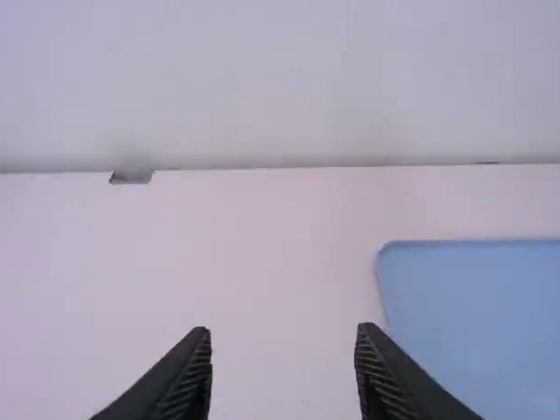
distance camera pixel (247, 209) 50.9 cm
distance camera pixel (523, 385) 32.8 cm
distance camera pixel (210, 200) 52.3 cm
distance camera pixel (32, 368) 35.3 cm
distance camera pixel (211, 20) 43.4 cm
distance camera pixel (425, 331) 36.7 cm
